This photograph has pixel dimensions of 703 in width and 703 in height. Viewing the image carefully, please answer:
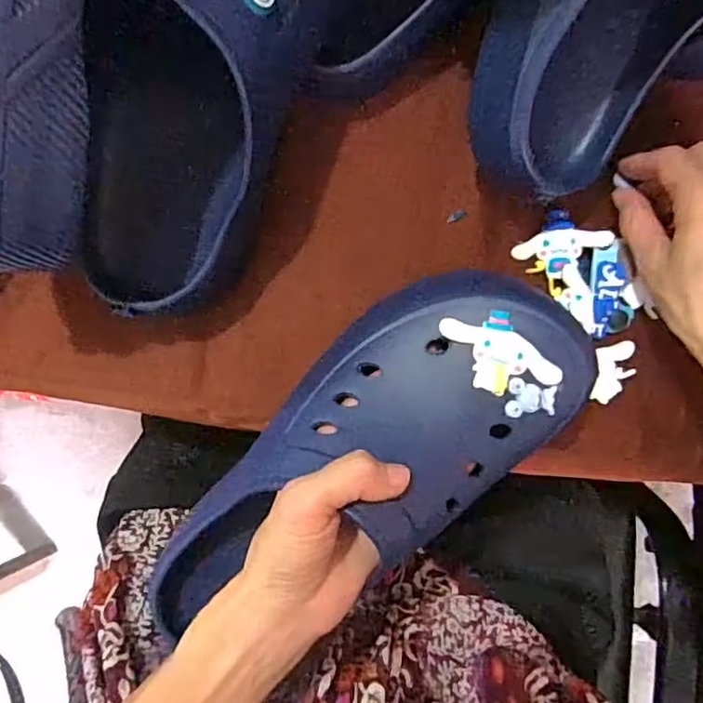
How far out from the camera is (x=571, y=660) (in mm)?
484

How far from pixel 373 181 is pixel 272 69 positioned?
9.3 cm

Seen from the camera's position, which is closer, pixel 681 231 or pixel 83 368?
pixel 681 231

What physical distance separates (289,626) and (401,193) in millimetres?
260

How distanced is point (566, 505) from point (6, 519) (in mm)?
936

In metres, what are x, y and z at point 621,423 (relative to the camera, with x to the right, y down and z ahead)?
(0.167, 0.045, 0.383)

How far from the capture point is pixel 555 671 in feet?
1.382

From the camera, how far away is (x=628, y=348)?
371mm

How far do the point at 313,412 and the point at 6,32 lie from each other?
0.206 metres

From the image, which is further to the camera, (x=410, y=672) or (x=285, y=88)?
(x=410, y=672)

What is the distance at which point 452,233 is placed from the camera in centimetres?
39.5

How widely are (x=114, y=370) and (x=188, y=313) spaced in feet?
0.202

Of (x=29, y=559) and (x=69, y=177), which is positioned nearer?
(x=69, y=177)

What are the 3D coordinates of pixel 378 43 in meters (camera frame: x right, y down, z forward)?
(0.016, -0.180, 0.361)

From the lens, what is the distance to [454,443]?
0.313m

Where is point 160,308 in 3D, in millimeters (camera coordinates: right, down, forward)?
(-108, -24, 348)

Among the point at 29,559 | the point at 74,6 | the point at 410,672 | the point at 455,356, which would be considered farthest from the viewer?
the point at 29,559

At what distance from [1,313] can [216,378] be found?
0.457 feet

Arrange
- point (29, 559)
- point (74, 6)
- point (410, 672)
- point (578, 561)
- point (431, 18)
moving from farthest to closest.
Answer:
1. point (29, 559)
2. point (578, 561)
3. point (410, 672)
4. point (431, 18)
5. point (74, 6)

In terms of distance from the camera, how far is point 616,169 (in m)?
0.390

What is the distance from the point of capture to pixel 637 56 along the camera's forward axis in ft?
1.176

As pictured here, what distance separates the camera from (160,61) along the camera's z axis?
318mm

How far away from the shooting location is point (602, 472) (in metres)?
0.384
